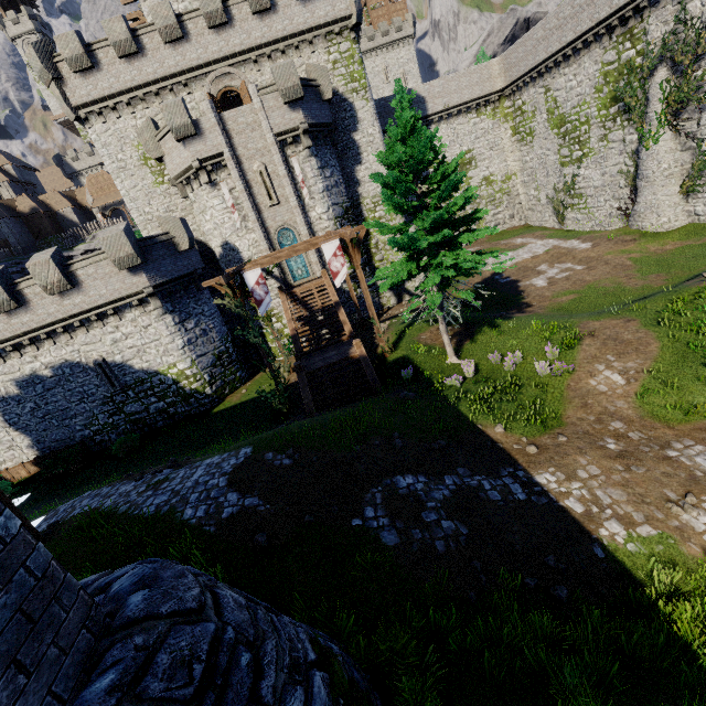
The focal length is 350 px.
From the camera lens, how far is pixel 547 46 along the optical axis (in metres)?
27.9

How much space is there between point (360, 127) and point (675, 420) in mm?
26435

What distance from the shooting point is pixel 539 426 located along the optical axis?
37.7 feet

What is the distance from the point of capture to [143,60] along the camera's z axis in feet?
75.2

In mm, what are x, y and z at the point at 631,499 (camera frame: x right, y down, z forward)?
(6627, 3477, 8398)

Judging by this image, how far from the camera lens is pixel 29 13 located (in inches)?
2569

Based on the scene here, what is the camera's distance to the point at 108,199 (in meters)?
57.5

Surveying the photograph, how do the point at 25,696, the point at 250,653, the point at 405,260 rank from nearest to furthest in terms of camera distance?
the point at 25,696
the point at 250,653
the point at 405,260

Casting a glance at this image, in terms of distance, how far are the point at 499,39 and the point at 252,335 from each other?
77.4m

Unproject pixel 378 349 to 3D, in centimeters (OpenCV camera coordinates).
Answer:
(147, -22, 2003)

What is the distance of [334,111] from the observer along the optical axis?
25906 mm

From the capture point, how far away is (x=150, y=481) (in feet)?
36.3

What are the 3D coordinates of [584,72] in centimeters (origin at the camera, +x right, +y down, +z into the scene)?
(1721, -2090, 2628)

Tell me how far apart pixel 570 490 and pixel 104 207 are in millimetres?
73429

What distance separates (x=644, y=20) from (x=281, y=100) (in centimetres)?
2259

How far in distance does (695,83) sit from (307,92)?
22.4 m

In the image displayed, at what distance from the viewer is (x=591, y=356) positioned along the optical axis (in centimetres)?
1331

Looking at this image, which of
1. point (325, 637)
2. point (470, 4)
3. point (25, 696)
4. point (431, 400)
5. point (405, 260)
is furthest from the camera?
point (470, 4)

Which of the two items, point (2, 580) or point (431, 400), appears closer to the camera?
point (2, 580)

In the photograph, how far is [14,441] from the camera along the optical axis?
2225 cm

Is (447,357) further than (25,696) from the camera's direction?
Yes

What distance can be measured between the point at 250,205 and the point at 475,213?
15.2 m

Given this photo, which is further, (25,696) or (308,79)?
(308,79)
